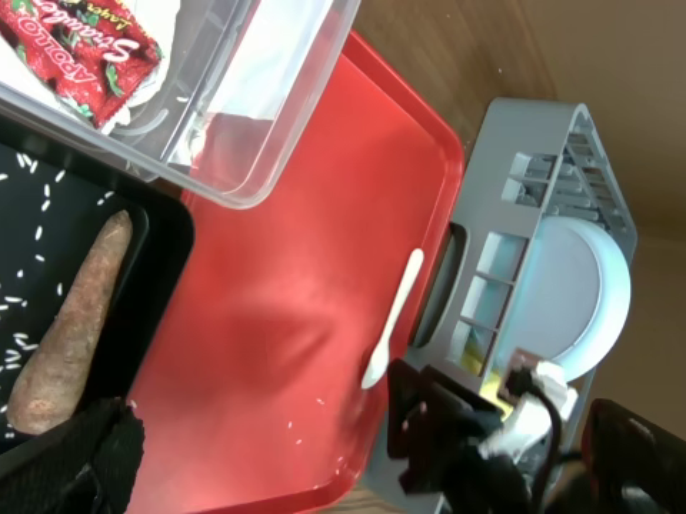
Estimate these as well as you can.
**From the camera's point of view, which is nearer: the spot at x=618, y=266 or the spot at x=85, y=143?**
spot at x=85, y=143

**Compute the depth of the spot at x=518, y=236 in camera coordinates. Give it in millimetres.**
477

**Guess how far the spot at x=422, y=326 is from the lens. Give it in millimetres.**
513

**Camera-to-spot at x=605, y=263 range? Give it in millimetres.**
407

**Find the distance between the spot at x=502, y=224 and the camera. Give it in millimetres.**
489

